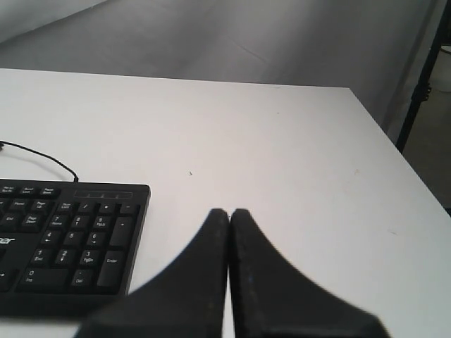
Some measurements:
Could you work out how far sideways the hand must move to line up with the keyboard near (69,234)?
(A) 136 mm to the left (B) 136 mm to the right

(A) 136 mm to the left

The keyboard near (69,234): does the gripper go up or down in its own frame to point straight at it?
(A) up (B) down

(B) down

